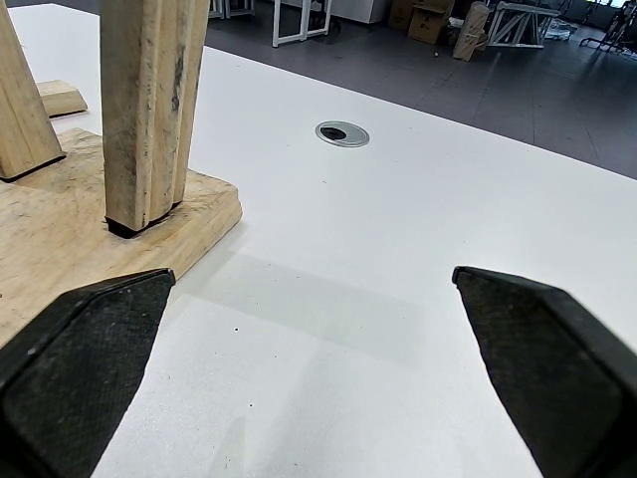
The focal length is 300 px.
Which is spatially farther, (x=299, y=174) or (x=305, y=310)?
(x=299, y=174)

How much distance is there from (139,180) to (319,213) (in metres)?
0.122

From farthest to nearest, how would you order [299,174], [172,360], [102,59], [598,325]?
[299,174] → [172,360] → [102,59] → [598,325]

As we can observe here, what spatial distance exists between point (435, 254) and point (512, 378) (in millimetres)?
149

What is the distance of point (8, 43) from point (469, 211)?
31.7 centimetres

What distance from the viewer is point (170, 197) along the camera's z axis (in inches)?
6.44

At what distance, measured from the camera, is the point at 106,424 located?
0.221 ft

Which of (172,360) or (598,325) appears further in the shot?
(172,360)

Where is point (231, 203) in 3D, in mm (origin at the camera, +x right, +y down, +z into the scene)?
(-54, -35, 195)

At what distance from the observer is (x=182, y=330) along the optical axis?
0.153 meters

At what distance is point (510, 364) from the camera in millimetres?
72

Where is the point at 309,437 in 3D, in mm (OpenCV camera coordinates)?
(-3, 76, 128)

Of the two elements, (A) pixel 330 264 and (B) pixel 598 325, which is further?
(A) pixel 330 264

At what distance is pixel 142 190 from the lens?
142 mm

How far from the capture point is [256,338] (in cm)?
15.6

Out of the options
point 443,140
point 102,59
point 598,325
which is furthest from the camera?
point 443,140

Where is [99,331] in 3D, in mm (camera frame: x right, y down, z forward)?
(-47, 16, 65)

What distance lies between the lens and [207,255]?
18.8 centimetres

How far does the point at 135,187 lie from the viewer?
13.8 cm

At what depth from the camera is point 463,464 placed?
12.7 centimetres

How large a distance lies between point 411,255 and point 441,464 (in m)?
0.122

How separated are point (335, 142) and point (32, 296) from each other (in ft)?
0.857

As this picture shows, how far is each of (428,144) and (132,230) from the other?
0.293 metres
